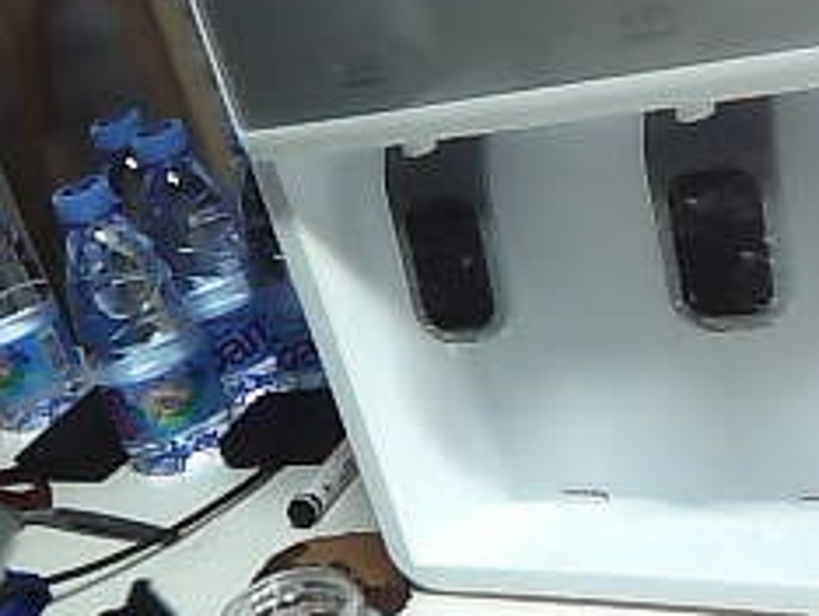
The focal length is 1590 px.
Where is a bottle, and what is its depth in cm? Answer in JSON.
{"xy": [152, 362], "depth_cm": 86.4}
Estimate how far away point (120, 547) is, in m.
0.842
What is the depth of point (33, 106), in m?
2.444
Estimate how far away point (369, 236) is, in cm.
61.4
